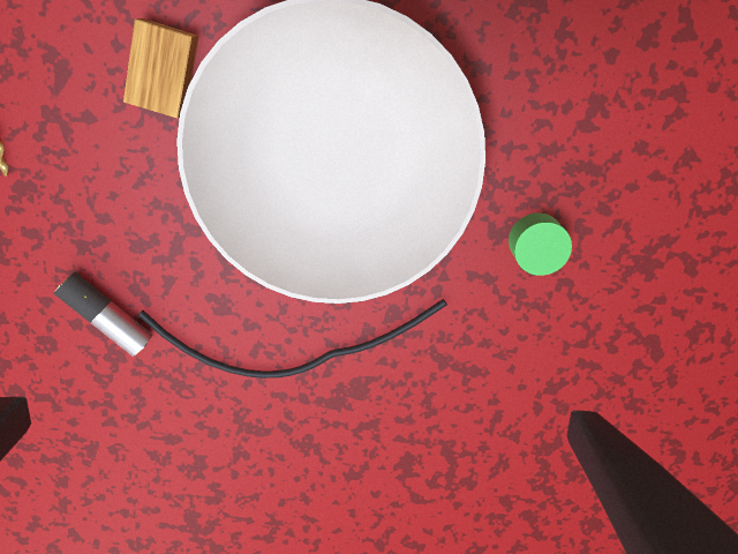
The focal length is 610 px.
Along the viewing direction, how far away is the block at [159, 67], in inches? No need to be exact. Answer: Approximately 14 inches.
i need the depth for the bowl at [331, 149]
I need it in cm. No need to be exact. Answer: Approximately 40 centimetres.
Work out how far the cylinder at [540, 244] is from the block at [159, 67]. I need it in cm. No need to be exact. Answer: Approximately 26 centimetres.
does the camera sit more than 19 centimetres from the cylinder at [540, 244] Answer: Yep.
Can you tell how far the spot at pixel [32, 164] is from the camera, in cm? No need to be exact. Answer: Approximately 41 centimetres.
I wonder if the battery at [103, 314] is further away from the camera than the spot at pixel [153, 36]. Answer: Yep.
